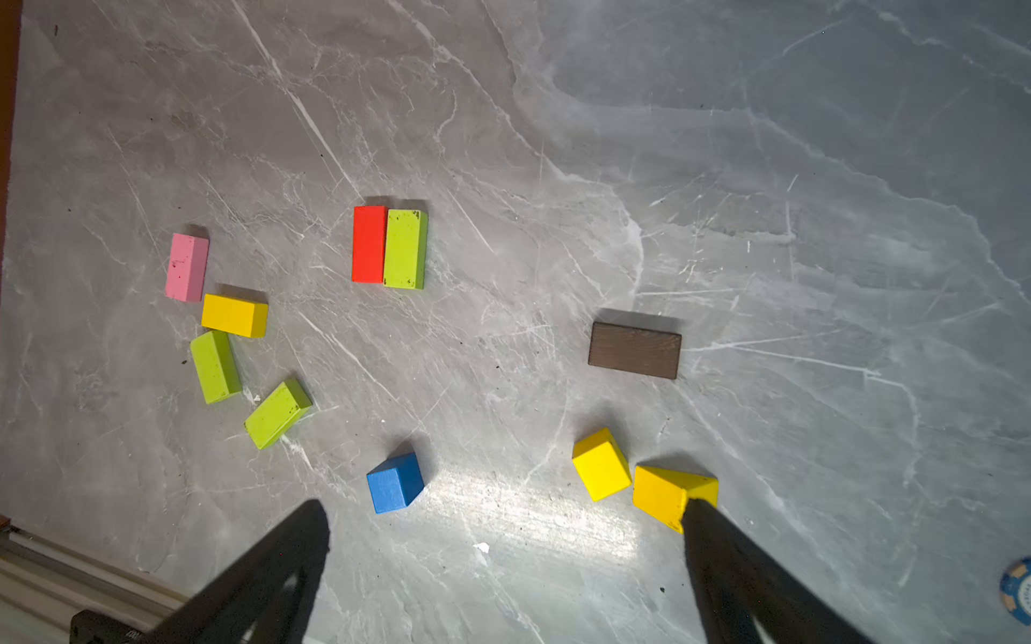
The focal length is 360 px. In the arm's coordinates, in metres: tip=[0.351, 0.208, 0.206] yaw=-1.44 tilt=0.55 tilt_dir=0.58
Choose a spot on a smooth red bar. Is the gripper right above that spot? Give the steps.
Smooth red bar: pixel (370, 216)
Going straight down, the gripper lands at: (564, 387)
Gap right in the picture: about -0.158 m
Gap up in the picture: about 0.132 m
Picture right, in the arm's axes = (cos(yaw), sin(yaw)) = (cos(-1.44), sin(-1.44)) = (0.130, -0.991)
Picture up, in the arm's axes = (-sin(yaw), cos(yaw)) = (0.991, 0.130)
Move = gap right * picture right + gap up * picture up = -0.158 * (0.130, -0.991) + 0.132 * (0.991, 0.130) = (0.110, 0.174) m
Target = tip + move = (0.351, 0.208) + (0.110, 0.174) = (0.461, 0.382) m
Length of the move = sqrt(0.110^2 + 0.174^2) = 0.206 m
Lined up (within 0.02 m)? 0.206 >= 0.02, so no
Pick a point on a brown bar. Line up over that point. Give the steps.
Brown bar: pixel (624, 347)
Going straight down, the gripper lands at: (564, 387)
Gap right in the picture: about 0.043 m
Gap up in the picture: about 0.031 m
Picture right, in the arm's axes = (cos(yaw), sin(yaw)) = (cos(-1.44), sin(-1.44)) = (0.130, -0.991)
Picture up, in the arm's axes = (-sin(yaw), cos(yaw)) = (0.991, 0.130)
Move = gap right * picture right + gap up * picture up = 0.043 * (0.130, -0.991) + 0.031 * (0.991, 0.130) = (0.036, -0.039) m
Target = tip + move = (0.351, 0.208) + (0.036, -0.039) = (0.387, 0.169) m
Length of the move = sqrt(0.036^2 + (-0.039)^2) = 0.053 m
Lined up to begin with (within 0.02 m)? 0.053 >= 0.02, so no
